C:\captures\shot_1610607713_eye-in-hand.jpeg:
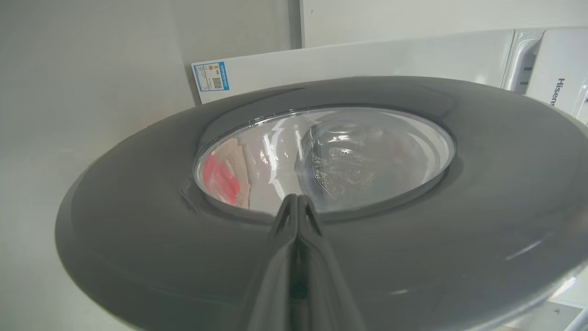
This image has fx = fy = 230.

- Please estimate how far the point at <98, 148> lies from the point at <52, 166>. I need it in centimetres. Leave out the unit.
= 9
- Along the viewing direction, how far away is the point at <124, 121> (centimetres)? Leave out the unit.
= 49
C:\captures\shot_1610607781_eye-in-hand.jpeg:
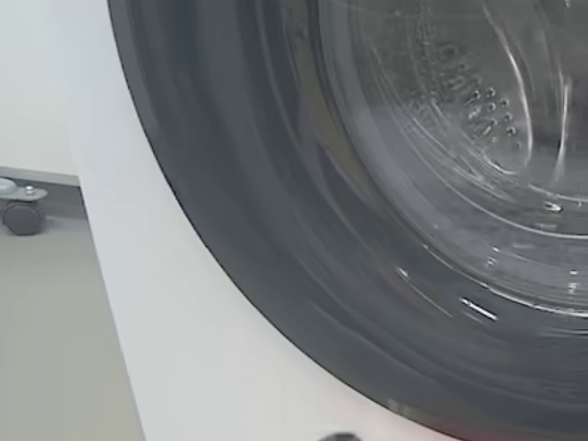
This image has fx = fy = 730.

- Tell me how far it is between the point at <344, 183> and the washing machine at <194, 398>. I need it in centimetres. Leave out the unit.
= 18
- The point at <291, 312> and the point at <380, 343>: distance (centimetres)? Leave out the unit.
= 6
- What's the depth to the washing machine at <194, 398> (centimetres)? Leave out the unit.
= 50
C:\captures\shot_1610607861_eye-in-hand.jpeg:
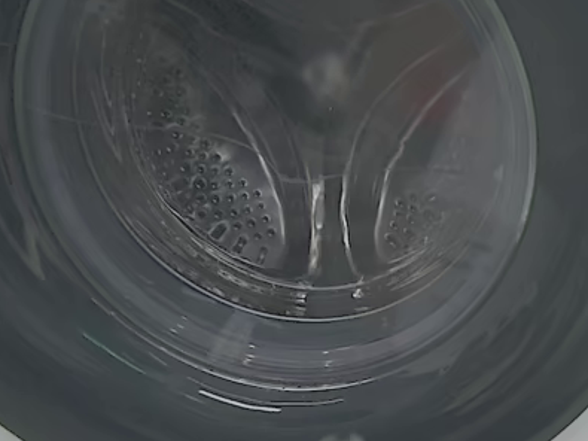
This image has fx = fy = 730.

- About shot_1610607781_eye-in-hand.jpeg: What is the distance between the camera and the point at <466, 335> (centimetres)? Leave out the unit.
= 43
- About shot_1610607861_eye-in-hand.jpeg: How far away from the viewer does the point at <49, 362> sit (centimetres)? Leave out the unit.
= 48
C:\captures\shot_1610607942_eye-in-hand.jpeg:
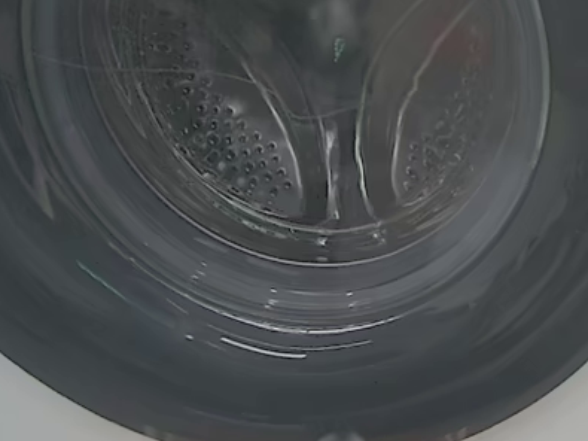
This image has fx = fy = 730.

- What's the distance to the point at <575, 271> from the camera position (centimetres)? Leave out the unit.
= 42
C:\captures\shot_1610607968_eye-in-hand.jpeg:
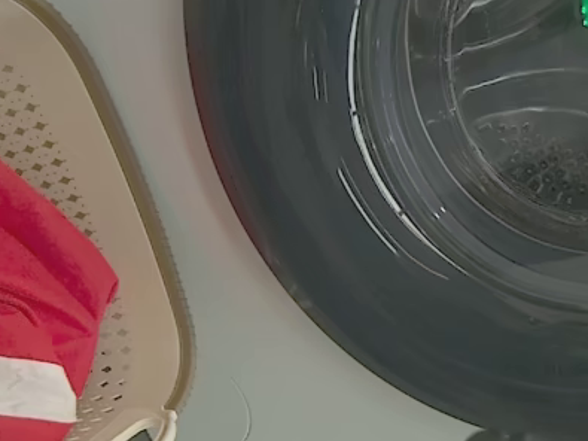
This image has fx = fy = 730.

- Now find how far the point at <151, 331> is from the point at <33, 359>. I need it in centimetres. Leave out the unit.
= 8
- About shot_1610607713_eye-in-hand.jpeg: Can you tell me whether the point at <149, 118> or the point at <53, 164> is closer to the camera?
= point at <53, 164>
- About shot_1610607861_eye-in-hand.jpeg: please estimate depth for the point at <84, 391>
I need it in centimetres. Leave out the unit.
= 48
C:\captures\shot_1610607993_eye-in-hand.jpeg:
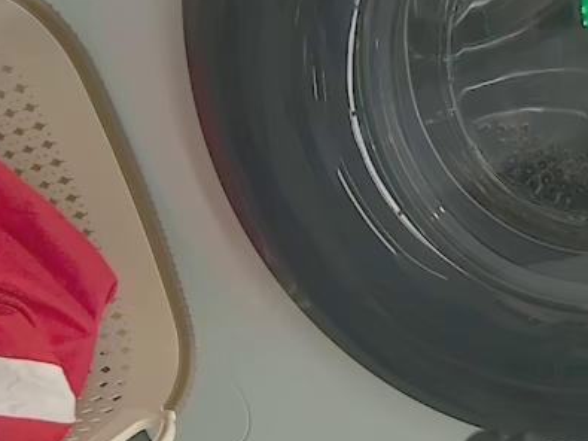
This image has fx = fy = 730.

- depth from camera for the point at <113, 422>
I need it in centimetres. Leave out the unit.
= 48
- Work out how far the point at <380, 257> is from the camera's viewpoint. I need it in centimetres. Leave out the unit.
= 50
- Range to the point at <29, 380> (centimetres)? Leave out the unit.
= 45
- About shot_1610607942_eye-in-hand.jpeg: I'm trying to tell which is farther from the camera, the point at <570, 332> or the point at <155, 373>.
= point at <155, 373>
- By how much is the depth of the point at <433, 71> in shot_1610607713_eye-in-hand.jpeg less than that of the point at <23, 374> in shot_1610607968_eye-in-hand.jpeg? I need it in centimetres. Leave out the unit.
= 7
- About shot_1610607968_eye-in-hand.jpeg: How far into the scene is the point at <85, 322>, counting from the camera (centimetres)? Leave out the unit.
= 48
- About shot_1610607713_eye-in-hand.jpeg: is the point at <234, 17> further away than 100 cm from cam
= no
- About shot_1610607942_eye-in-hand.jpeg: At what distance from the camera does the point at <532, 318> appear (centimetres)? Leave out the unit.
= 44
